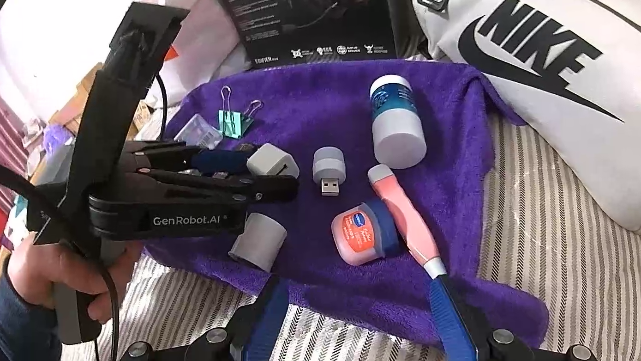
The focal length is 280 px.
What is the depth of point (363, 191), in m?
0.20
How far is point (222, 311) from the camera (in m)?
0.18
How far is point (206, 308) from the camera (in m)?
0.18
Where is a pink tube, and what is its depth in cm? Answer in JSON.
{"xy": [419, 240], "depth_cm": 15.9}
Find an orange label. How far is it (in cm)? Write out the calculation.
Location: (357, 229)
Edges: (352, 212), (364, 250)
Size in pixels = √((364 - 352)² + (250 - 212)²) = 40 px
Physical size ≈ 2.4 cm
Distance from the camera = focal length · physical size / size in pixels = 280 · 2.4 / 40 = 16.8 cm
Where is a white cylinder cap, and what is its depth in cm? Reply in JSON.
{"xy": [260, 242], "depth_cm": 16.8}
